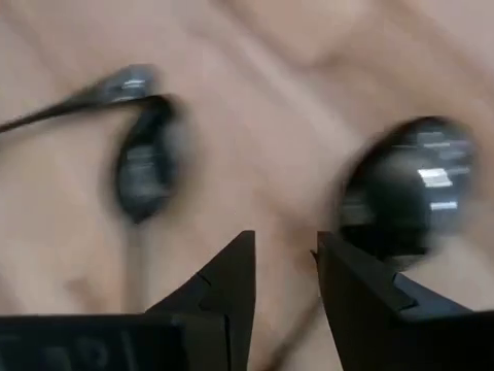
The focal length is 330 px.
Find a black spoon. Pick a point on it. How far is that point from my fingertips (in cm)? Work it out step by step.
Where the fingertips would meet: pixel (291, 241), depth ≈ 10.9 cm
Black spoon: pixel (401, 197), depth ≈ 12.8 cm
Forward = object depth - fingertip depth = 12.8 - 10.9 = 1.9 cm
Right of the fingertips ≈ 4.4 cm
Down from the fingertips ≈ -1.4 cm
Straight-line distance = √(forward² + right² + down²) = √(1.9² + 4.4² + (-1.4)²) = 5.0 cm
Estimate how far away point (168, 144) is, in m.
0.17
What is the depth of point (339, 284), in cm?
8.3
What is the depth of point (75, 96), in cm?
19.7
